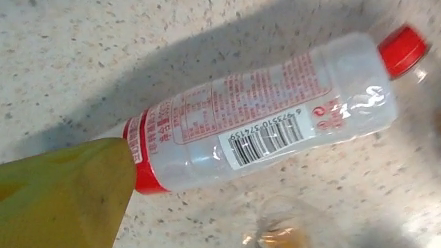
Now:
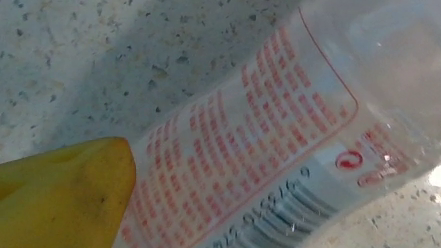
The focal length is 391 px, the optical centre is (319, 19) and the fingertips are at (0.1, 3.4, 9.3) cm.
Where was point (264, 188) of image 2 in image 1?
[278, 112]
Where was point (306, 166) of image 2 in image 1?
[300, 108]
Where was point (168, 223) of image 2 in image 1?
[228, 114]
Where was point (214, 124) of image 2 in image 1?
[263, 80]
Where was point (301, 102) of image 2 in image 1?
[308, 80]
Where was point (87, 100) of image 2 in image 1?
[175, 55]
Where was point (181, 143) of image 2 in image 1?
[244, 83]
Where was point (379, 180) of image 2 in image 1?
[327, 127]
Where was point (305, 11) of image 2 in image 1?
[320, 48]
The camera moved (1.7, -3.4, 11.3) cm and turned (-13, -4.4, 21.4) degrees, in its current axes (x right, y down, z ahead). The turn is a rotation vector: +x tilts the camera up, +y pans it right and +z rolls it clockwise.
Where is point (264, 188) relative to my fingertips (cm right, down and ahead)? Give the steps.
Match in image 1: (278, 112)
Lens distortion: small
Without the rotation = (278, 112) rotated by (13, 4.4, -21.4) degrees = (328, 26)
Disparity in y = 26 - 188 = -162 px
Pixels from centre = 26 - 19 = 7 px
Depth = (focal length · move down - pixels from centre · move ahead) / disparity = (391 · (-3.4) - 7 · 11.3) / (-162) = (-1329.4 - 79.1) / (-162) = -1408.5 / (-162) = 8.7 cm
Right of the camera = (x - centre x) · depth / focal length = (264 - 319) · 8.7 / 391 = -1.2 cm
Down from the camera = (y - centre y) · depth / focal length = (188 - 19) · 8.7 / 391 = 3.8 cm
From the fingertips = (right, down, depth) - fingertips = (-1.2, 3.8, 8.7) - (0.1, 3.4, 9.3) = (-1.3, 0.4, -0.6) cm
Would the fingertips close on that exact spot? yes
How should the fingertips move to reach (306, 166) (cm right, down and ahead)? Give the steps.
Match in image 1: (300, 108)
Lens distortion: small
Without the rotation = (300, 108) rotated by (13, 4.4, -21.4) degrees = (346, 15)
Disparity in y = 15 - 166 = -151 px
Pixels from centre = 15 - 19 = -4 px
Depth = (focal length · move down - pixels from centre · move ahead) / disparity = (391 · (-3.4) - (-4) · 11.3) / (-151) = (-1329.4 - (-45.2)) / (-151) = -1284.2 / (-151) = 8.5 cm
Right of the camera = (x - centre x) · depth / focal length = (306 - 319) · 8.5 / 391 = -0.3 cm
Down from the camera = (y - centre y) · depth / focal length = (166 - 19) · 8.5 / 391 = 3.2 cm
From the fingertips = (right, down, depth) - fingertips = (-0.3, 3.2, 8.5) - (0.1, 3.4, 9.3) = (-0.4, -0.2, -0.8) cm
Would the fingertips close on that exact spot? yes
